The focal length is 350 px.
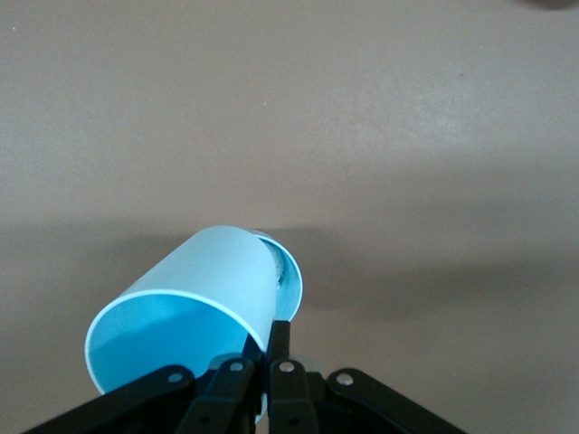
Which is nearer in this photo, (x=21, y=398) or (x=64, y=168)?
(x=64, y=168)

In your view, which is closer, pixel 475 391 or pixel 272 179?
pixel 272 179

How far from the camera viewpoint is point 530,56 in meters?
0.311

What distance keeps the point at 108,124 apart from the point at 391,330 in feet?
1.031

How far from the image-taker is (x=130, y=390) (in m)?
0.104

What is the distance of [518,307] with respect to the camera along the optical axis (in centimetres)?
34.5

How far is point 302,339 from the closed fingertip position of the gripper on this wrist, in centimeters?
17.5

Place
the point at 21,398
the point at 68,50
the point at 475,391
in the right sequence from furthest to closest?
the point at 475,391
the point at 21,398
the point at 68,50

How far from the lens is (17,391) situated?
0.315m

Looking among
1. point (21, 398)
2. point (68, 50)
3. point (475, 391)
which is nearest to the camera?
point (68, 50)

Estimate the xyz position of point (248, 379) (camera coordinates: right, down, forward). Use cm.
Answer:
(-1.4, 5.1, 11.2)

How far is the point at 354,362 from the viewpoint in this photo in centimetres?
33.8

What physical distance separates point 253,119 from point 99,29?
14.1 centimetres

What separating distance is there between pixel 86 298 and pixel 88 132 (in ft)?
0.475

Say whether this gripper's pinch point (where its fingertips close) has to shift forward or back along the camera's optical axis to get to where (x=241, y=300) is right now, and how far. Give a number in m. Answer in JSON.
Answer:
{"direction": "back", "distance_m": 0.029}

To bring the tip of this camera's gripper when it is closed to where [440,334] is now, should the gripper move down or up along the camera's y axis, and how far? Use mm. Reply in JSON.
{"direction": "down", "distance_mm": 49}

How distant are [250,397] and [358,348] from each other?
0.246m

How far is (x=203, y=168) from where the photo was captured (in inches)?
11.86

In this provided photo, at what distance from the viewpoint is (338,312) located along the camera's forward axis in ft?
1.082

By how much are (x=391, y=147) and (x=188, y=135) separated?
0.177m

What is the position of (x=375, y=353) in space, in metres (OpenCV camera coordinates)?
(0.081, 0.129, 0.339)

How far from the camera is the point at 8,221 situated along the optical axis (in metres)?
0.294

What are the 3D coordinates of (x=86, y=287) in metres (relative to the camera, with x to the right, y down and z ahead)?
(-0.182, 0.059, 0.307)

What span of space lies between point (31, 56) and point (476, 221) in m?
0.408

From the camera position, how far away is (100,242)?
0.303 m

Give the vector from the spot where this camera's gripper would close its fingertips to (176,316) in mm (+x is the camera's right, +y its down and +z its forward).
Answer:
(-54, -10, 29)

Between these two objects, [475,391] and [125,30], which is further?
[475,391]
